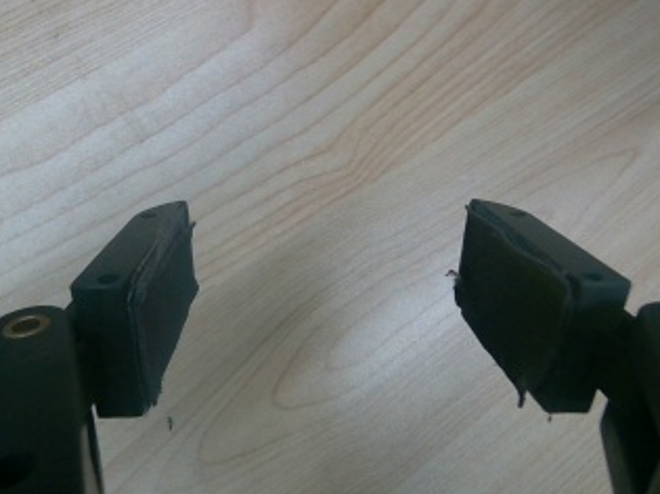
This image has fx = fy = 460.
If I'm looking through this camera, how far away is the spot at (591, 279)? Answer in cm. 7.7 cm
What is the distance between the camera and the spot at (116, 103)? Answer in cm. 15.4 cm
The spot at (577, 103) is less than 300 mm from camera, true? yep
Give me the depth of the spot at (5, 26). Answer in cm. 15.0 cm
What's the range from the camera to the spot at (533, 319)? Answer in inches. 3.4 in
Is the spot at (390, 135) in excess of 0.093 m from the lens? yep
